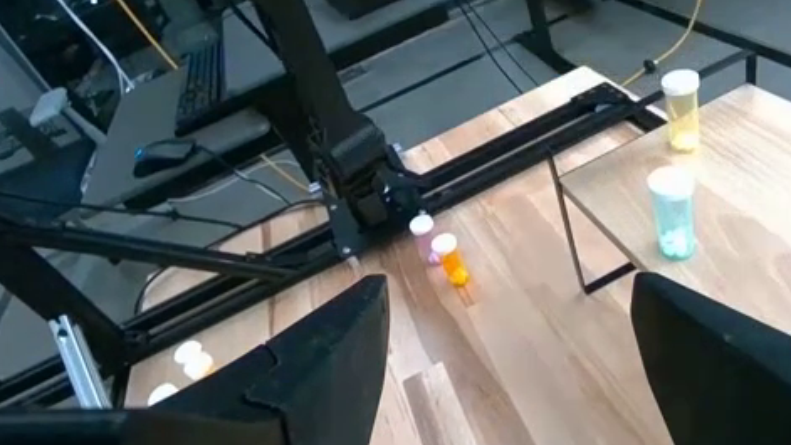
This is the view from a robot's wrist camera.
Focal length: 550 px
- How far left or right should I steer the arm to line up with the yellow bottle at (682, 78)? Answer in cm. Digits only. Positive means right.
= 15.1
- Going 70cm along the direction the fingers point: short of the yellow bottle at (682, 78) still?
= no
